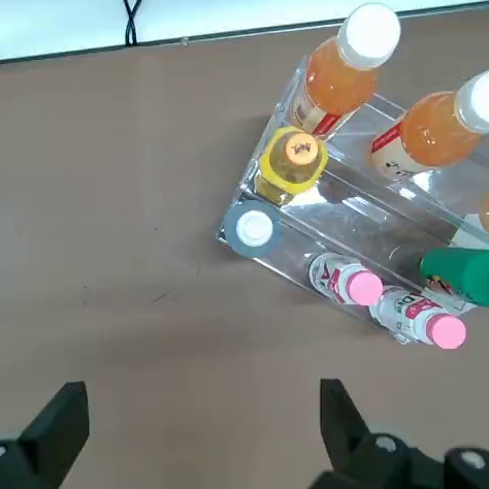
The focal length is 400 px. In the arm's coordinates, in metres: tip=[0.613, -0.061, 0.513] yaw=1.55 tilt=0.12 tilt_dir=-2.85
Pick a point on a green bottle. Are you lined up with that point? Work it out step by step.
Green bottle: pixel (486, 278)
Where the gripper would land: (237, 275)
Gap right in the picture ≈ 0.272 m
Gap up in the picture ≈ 0.014 m
Picture right, in the arm's axes = (cos(yaw), sin(yaw)) = (cos(1.55), sin(1.55)) = (0.021, 1.000)
Picture up, in the arm's axes = (-sin(yaw), cos(yaw)) = (-1.000, 0.021)
Move = gap right × picture right + gap up × picture up = 0.272 × (0.021, 1.000) + 0.014 × (-1.000, 0.021) = (-0.008, 0.272) m
Goal = tip + move = (0.613, -0.061) + (-0.008, 0.272) = (0.605, 0.211) m
Distance to move = √((-0.008)² + 0.272²) = 0.272 m
Lined up (within 0.02 m)? 0.272 ≥ 0.02, so no
